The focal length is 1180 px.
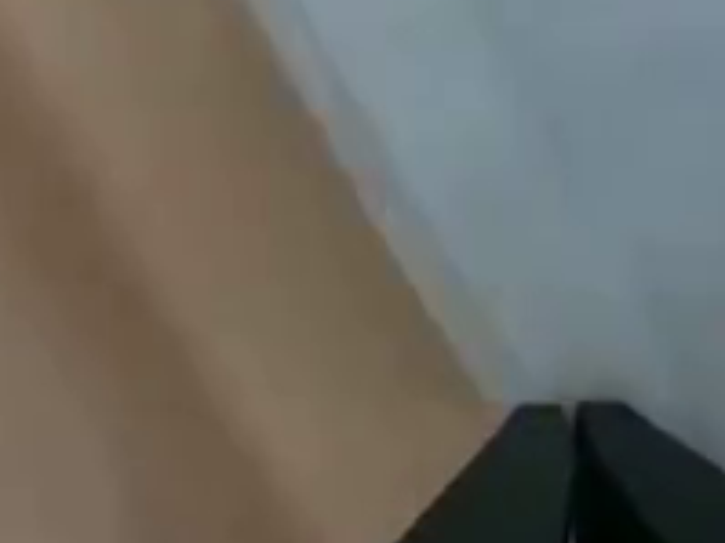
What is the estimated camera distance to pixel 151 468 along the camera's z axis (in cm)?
12.2

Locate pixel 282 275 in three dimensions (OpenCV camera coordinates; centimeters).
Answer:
(-0.7, 0.0, 11.2)

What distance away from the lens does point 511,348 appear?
0.365ft

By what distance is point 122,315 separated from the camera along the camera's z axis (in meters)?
0.12

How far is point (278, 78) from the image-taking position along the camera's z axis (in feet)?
0.34

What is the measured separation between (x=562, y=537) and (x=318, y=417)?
4.5 cm

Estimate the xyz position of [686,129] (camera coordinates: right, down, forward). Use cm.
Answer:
(2.8, -1.2, 10.1)

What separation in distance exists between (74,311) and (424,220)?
0.116ft

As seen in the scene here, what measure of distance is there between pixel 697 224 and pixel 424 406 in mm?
32

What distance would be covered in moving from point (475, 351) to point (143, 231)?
3.3 centimetres

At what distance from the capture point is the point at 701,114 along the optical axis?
0.10 metres

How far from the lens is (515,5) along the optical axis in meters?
0.10

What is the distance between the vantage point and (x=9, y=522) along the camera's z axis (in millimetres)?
127

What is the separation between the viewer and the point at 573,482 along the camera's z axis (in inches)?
3.42

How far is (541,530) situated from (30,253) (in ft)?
0.20

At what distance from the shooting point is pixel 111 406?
12.0cm

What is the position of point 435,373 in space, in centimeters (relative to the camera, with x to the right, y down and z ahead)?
(0.7, 1.0, 11.3)
